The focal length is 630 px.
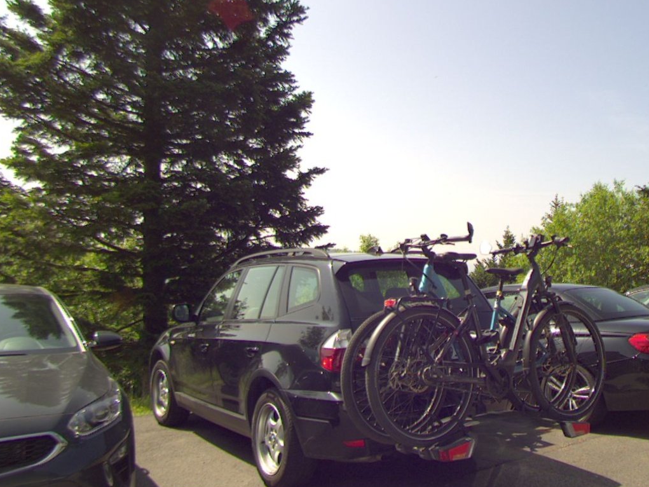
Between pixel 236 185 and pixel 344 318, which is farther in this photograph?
pixel 236 185

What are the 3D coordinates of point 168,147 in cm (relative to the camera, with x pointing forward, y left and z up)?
(1230, 289, 172)

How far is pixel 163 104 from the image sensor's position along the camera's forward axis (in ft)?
34.9

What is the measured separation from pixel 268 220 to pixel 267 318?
326 inches

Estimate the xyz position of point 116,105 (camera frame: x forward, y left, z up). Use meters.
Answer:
(11.79, 3.66, 2.35)

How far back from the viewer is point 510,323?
3972mm

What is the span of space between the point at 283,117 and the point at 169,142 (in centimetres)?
221

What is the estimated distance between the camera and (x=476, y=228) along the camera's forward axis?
138 inches

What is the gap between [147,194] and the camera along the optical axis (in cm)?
1014

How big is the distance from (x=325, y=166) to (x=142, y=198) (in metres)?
3.71

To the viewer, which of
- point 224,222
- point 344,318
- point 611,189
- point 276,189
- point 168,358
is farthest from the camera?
point 611,189

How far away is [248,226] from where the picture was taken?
11987 millimetres

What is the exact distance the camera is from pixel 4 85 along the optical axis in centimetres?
1056

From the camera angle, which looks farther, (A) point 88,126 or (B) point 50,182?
(A) point 88,126

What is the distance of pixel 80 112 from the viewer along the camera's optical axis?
11.2 m

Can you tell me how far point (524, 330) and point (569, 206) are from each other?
26981 mm

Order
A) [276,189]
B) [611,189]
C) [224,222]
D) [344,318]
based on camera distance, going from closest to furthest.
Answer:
[344,318] < [224,222] < [276,189] < [611,189]

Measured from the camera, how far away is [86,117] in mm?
11812

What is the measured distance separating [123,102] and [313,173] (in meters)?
3.63

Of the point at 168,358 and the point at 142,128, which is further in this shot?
the point at 142,128

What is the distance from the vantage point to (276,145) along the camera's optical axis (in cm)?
1339

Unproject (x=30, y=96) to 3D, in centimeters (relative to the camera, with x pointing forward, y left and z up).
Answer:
(1079, 465, 225)

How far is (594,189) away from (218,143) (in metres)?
22.6
